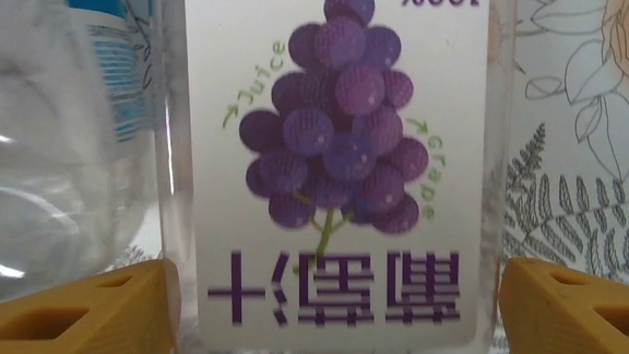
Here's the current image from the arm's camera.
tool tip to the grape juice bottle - 6cm
